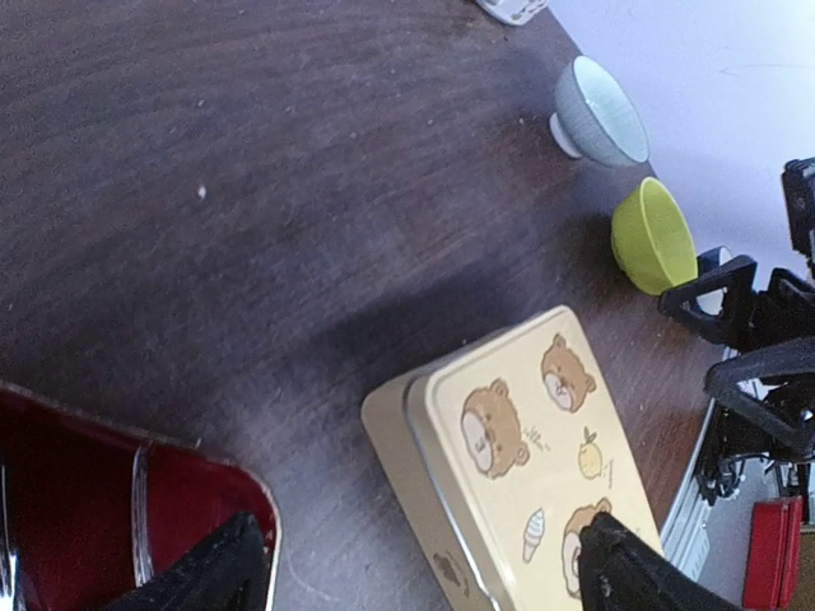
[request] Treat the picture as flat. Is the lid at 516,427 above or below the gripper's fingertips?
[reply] The lid at 516,427 appears above the gripper's fingertips in the picture.
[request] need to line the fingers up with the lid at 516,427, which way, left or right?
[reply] Right!
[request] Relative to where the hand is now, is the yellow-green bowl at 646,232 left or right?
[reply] Right!
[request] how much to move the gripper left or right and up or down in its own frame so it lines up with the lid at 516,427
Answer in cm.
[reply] The gripper should go 4.0 cm right and 3.0 cm down.
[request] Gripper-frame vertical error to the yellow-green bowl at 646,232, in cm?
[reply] Move the gripper 2.3 cm up.
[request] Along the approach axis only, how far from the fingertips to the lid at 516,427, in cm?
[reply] 8.1 cm along the approach axis.
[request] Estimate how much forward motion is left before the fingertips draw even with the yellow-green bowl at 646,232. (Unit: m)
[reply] 0.248 m along the approach axis.
